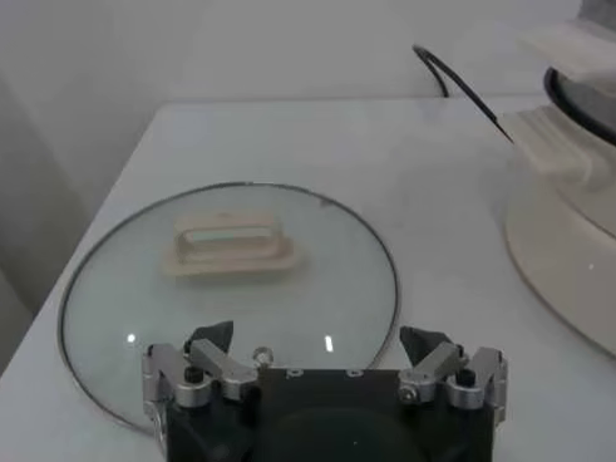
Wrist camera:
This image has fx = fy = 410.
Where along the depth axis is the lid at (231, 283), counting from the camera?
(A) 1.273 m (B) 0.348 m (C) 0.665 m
(B)
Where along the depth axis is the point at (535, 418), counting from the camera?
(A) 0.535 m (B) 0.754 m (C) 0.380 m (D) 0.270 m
(D)
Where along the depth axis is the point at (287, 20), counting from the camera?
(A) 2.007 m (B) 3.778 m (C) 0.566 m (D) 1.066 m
(C)
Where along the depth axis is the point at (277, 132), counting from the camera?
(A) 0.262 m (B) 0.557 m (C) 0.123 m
(B)
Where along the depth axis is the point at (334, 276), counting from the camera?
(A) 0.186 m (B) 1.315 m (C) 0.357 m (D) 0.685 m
(C)
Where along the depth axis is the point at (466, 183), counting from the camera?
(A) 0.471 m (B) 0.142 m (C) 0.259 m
(A)
